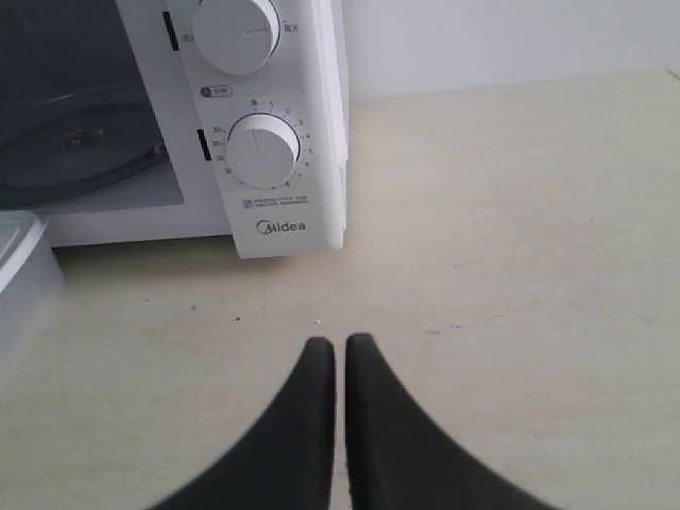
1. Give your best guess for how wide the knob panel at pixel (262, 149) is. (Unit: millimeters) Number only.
44
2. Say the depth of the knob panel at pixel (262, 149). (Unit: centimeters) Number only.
32.9
